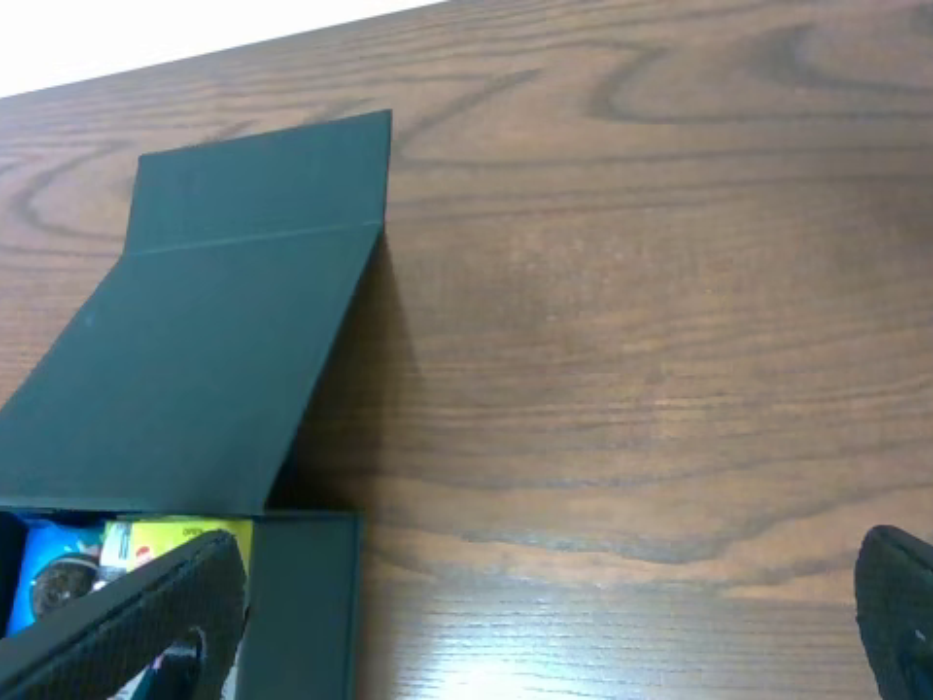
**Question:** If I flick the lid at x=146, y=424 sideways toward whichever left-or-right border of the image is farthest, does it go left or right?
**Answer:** right

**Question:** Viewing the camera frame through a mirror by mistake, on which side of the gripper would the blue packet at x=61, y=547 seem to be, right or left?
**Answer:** right

